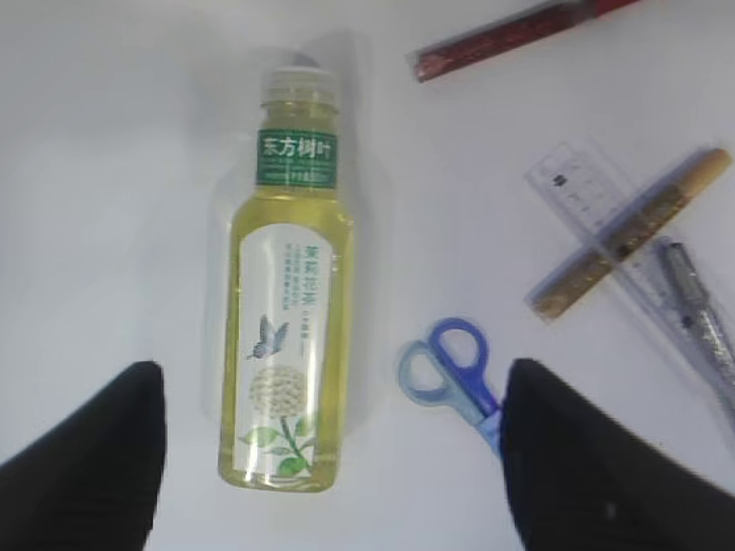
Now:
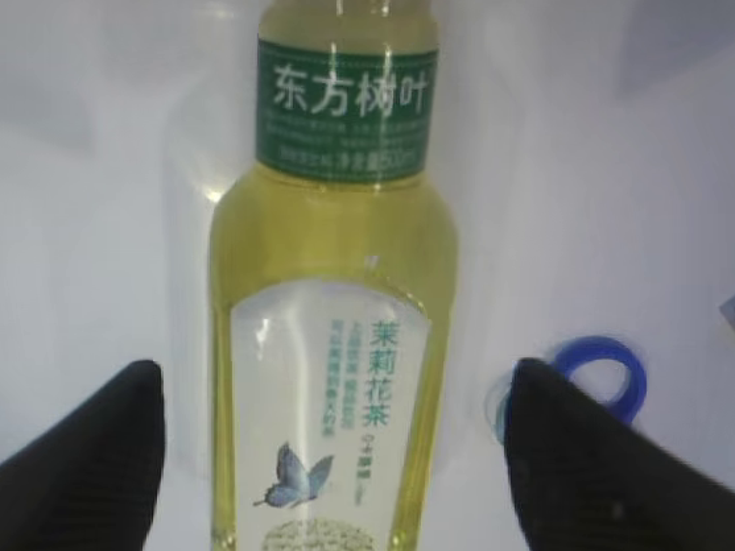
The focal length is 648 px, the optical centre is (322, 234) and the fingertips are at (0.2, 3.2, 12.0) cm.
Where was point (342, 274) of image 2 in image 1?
[292, 222]
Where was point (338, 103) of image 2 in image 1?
[290, 150]
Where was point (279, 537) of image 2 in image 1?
[259, 379]
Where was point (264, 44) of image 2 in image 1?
[260, 131]
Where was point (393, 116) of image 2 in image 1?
[315, 157]
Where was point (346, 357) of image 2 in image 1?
[293, 264]
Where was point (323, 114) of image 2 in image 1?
[284, 155]
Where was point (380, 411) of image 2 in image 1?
[311, 296]
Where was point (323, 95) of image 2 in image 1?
[284, 147]
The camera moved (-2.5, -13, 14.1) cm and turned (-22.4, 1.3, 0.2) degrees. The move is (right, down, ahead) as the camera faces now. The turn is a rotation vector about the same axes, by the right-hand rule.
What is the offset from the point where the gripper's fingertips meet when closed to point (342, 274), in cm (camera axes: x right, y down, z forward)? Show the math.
In image 1: (292, 222)
Lens distortion: small
Corrected for the turn = (292, 222) rotated by (22.4, -1.3, -0.2) degrees = (273, -47)
Shift in y = -47 − 274 = -321 px
Pixels from centre = -47 − 234 = -281 px
Depth = (focal length × move down − pixels from centre × move ahead) / shift = (648 × (-13) − (-281) × 14.1) / (-321) = (-8424 − (-3962.1)) / (-321) = -4461.9 / (-321) = 13.9 cm
Right of the camera = (x − centre x) × depth / focal length = (342 − 322) × 13.9 / 648 = 0.4 cm
Down from the camera = (y − centre y) × depth / focal length = (274 − 234) × 13.9 / 648 = 0.9 cm
From the fingertips = (right, down, depth) − fingertips = (0.4, 0.9, 13.9) − (0.2, 3.2, 12.0) = (0.2, -2.3, 1.9) cm
Would the fingertips close on that exact spot? no
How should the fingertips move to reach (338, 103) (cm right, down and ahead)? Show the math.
In image 1: (290, 150)
Lens distortion: small
Corrected for the turn = (290, 150) rotated by (22.4, -1.3, -0.2) degrees = (269, -137)
Shift in y = -137 − 103 = -240 px
Pixels from centre = -137 − 234 = -371 px
Depth = (focal length × move down − pixels from centre × move ahead) / shift = (648 × (-13) − (-371) × 14.1) / (-240) = (-8424 − (-5231.1)) / (-240) = -3192.9 / (-240) = 13.3 cm
Right of the camera = (x − centre x) × depth / focal length = (338 − 322) × 13.3 / 648 = 0.3 cm
Down from the camera = (y − centre y) × depth / focal length = (103 − 234) × 13.3 / 648 = -2.7 cm
From the fingertips = (right, down, depth) − fingertips = (0.3, -2.7, 13.3) − (0.2, 3.2, 12.0) = (0.1, -5.9, 1.3) cm
Would the fingertips close on that exact spot? no
